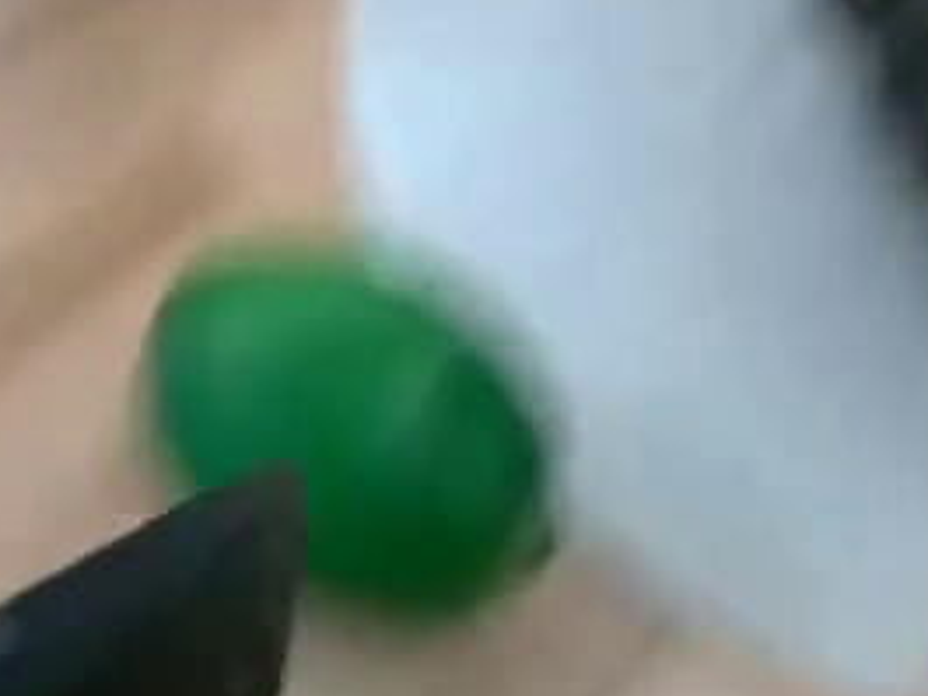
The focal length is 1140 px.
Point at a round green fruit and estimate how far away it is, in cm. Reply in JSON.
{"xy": [316, 375], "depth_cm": 18.7}
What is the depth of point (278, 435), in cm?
18.6
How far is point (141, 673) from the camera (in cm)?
7.2
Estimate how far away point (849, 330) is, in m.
0.250
